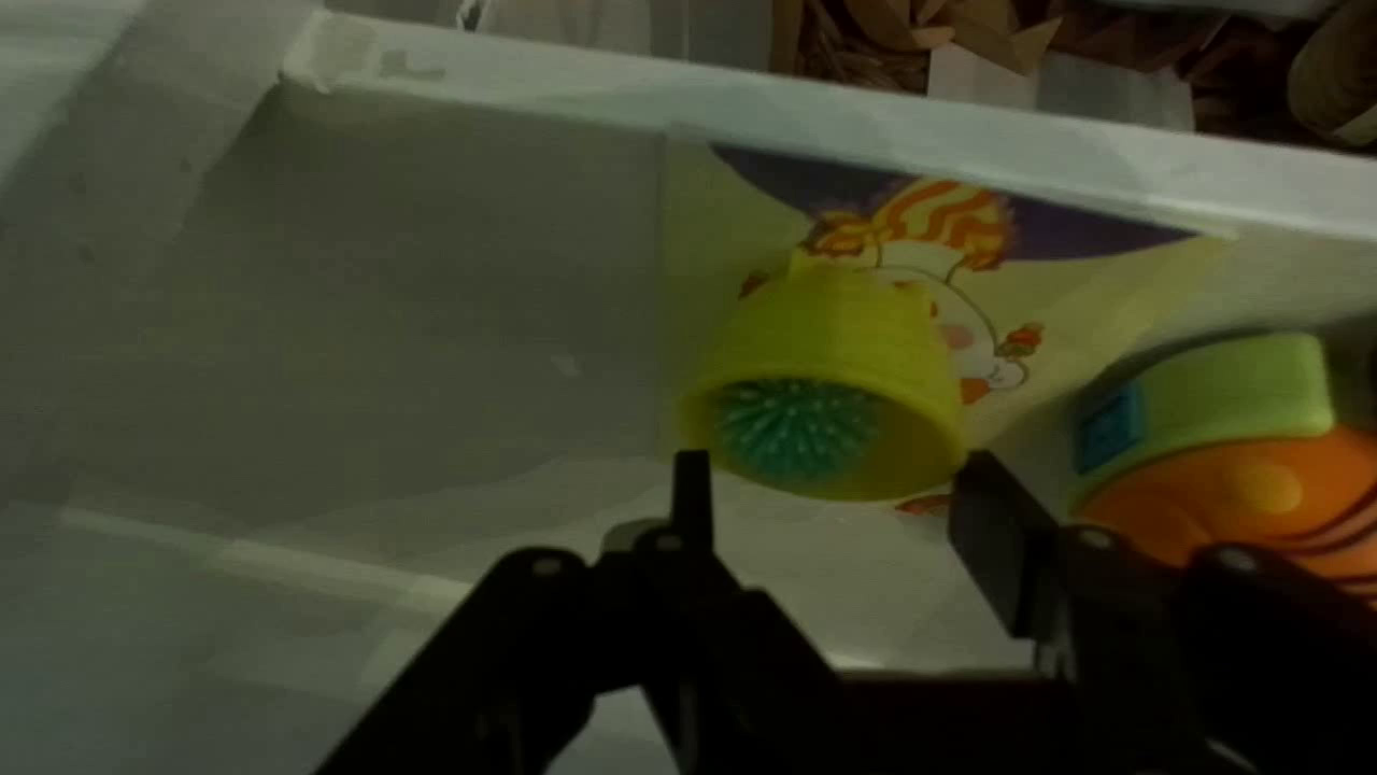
est. distance the yellow picture card located at (1077, 279) to the teal spiky ball located at (798, 431): 6.2 centimetres
estimated width of the yellow vessel located at (833, 334): 5.2 centimetres
